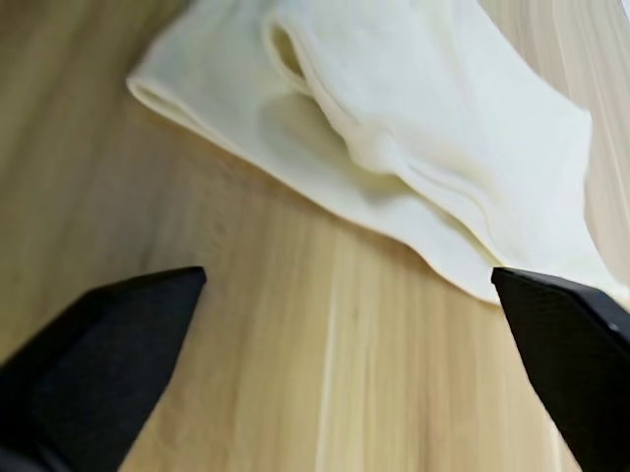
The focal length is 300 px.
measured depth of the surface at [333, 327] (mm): 131
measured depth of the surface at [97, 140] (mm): 100
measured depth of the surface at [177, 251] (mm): 106
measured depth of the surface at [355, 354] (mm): 134
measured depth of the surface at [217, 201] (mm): 116
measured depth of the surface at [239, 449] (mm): 102
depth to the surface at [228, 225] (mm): 117
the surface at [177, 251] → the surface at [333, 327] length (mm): 70
